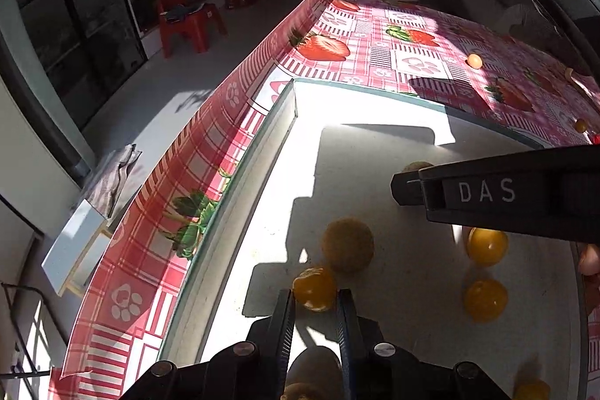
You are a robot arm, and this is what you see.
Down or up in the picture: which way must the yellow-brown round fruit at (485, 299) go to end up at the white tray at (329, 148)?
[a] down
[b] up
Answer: b
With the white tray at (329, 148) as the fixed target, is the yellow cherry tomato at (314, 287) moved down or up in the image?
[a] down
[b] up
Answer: b
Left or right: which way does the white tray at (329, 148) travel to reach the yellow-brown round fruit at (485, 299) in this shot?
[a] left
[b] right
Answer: b
